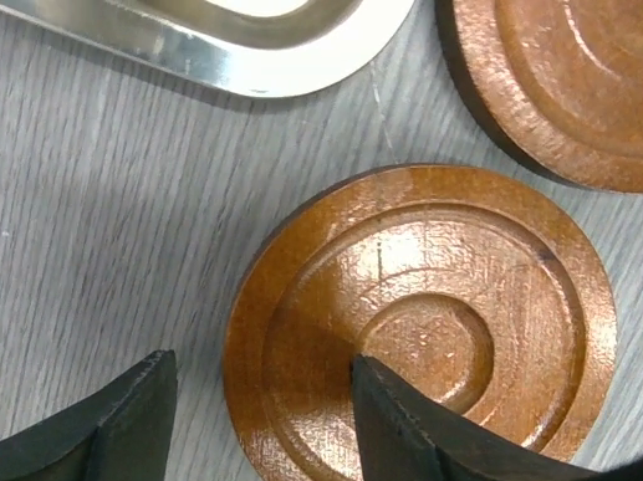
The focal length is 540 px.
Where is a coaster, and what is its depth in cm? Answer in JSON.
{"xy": [430, 270], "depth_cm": 14.2}
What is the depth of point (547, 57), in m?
0.130
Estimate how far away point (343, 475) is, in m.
0.154
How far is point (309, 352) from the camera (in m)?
0.144
